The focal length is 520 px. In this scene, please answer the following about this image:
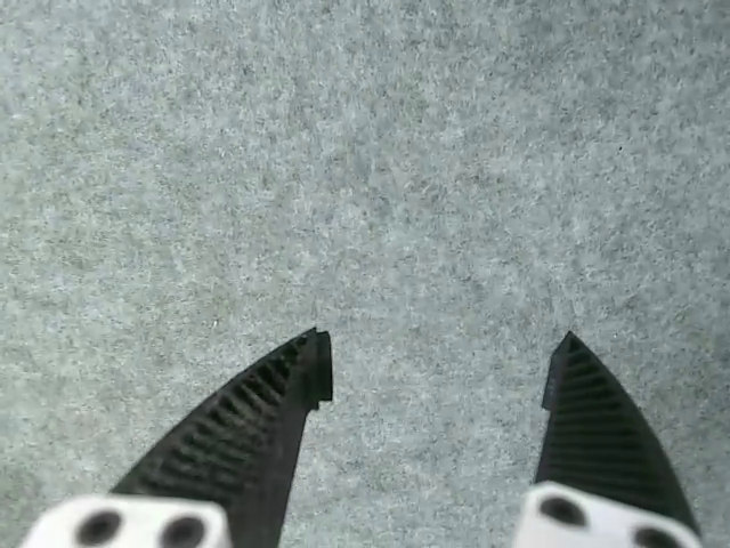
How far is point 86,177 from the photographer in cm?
22.2

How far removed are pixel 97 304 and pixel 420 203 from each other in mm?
153

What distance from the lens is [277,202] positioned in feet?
0.714

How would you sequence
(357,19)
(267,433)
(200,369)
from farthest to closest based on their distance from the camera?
(200,369) > (357,19) > (267,433)

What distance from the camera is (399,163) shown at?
0.209 metres

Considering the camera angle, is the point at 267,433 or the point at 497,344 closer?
the point at 267,433

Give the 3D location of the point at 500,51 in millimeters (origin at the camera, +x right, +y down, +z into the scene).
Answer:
(53, -80, 194)

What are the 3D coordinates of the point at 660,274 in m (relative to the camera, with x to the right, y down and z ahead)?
(0.124, 0.003, 0.213)

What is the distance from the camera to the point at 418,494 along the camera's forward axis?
0.254 m

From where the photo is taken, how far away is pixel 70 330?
24.4 centimetres

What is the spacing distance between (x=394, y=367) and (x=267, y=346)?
5.9cm

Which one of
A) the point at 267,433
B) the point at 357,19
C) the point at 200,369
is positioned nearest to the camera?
the point at 267,433

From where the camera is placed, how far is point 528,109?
199 mm

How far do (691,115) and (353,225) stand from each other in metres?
0.135

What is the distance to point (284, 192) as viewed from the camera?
0.709ft

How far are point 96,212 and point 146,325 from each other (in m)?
0.055

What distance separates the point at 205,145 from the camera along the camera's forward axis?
21.4 centimetres

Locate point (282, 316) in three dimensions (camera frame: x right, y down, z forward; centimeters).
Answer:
(-3.4, 2.2, 23.2)

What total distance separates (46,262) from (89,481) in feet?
0.387

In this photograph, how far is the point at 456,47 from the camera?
195 millimetres

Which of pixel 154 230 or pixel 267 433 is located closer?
pixel 267 433

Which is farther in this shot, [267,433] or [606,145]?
[606,145]

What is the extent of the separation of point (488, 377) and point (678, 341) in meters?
0.080
